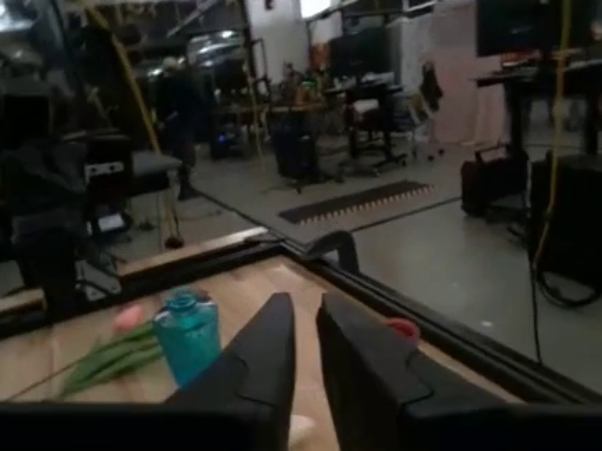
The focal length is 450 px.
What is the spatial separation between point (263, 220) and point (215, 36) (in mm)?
2833

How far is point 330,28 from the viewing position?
5489 mm

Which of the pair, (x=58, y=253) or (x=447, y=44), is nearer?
(x=58, y=253)

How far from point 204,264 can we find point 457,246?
2.30m

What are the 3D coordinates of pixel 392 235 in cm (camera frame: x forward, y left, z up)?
(307.8, -60.4, -7.3)

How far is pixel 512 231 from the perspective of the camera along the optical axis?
2.81 meters

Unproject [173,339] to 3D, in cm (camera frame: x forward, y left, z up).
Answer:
(44.0, 12.8, -11.5)

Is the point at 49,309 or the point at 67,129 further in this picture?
the point at 49,309

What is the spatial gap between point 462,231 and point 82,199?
9.484 feet

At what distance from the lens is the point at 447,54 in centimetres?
523.9

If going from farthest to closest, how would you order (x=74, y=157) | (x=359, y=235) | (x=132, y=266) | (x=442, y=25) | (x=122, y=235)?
(x=442, y=25), (x=122, y=235), (x=359, y=235), (x=132, y=266), (x=74, y=157)

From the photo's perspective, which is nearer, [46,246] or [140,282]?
[46,246]

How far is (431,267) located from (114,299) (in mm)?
2131

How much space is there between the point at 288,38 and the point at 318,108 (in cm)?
122.6

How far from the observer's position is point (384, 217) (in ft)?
11.27

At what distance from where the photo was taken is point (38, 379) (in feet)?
1.65

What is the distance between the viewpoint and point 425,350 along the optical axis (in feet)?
1.59

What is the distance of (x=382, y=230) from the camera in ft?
10.45

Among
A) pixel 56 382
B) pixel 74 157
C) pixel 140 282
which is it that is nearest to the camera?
pixel 74 157

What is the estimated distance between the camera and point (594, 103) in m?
2.67

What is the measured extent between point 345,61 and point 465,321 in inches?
138.82

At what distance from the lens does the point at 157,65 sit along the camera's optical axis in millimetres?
5146

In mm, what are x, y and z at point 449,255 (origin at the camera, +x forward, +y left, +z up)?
(2680, -852, -176)
